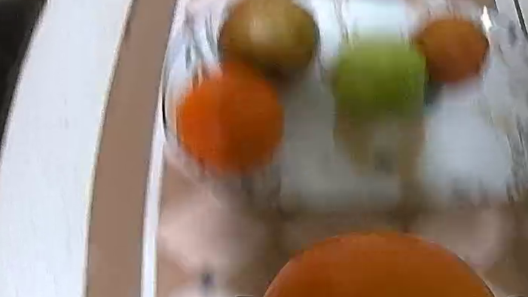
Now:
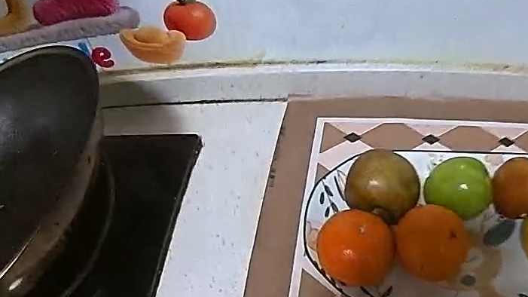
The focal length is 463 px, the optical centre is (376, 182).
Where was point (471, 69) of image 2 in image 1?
out of view
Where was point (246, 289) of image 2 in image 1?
[94, 186]
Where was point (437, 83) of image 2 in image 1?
out of view
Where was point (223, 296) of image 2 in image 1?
[68, 194]
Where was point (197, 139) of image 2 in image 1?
out of view
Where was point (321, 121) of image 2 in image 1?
out of view
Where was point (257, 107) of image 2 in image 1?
out of view
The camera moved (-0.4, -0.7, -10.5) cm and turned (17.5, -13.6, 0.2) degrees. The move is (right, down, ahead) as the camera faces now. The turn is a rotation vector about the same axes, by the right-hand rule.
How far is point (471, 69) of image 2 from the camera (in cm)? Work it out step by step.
Match in image 1: out of view, so can't triangulate
Depth by eye ≈ 50.3 cm
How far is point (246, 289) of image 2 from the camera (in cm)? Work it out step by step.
Match in image 1: (94, 186)
Lens distortion: too large to triangulate
Depth by eye ≈ 39.8 cm
